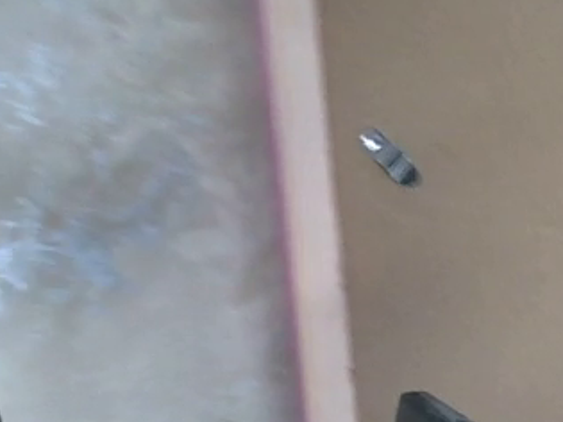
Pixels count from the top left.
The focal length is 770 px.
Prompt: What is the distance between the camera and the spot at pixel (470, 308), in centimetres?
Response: ~26.3 cm.

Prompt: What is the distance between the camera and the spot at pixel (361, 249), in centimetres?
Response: ~25.5 cm.

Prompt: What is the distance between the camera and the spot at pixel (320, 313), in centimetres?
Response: ~25.3 cm.

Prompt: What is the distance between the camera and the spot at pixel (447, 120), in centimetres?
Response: ~26.0 cm.

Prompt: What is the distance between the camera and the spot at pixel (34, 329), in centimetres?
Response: ~23.4 cm.

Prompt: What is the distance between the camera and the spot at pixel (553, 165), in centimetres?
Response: ~26.7 cm.

